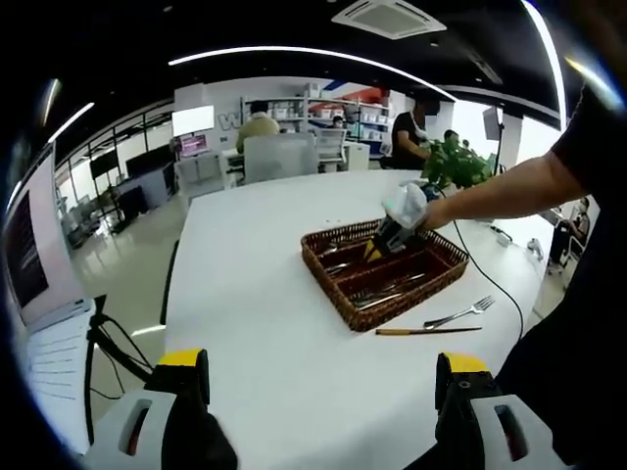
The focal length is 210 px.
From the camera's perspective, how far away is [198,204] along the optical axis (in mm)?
818

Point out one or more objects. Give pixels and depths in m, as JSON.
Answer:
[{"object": "wooden-handled knife", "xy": [428, 332], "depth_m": 0.321}, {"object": "fork", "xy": [458, 313], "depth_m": 0.350}, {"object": "glossy white table", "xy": [245, 294], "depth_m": 0.387}]

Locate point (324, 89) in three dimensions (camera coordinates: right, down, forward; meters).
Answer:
(-0.015, -3.828, 3.671)

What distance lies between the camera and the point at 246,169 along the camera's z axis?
113.6 centimetres

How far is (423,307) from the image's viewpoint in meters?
0.370

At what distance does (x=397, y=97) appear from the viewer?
4.170m

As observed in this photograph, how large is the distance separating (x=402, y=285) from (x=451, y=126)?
583.8 cm

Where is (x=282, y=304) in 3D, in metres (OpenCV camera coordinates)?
(-0.080, 0.093, 0.375)

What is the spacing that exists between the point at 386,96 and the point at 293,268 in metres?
5.867

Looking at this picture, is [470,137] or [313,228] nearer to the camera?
[313,228]

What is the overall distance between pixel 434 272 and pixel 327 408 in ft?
1.196

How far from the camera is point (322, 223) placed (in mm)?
640

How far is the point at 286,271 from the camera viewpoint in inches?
17.89

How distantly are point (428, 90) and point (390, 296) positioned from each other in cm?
603.8

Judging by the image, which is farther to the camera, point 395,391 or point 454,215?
point 454,215

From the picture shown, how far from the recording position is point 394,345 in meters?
0.308

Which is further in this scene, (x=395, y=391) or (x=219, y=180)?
(x=219, y=180)

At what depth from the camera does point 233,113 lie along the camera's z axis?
338.4 centimetres
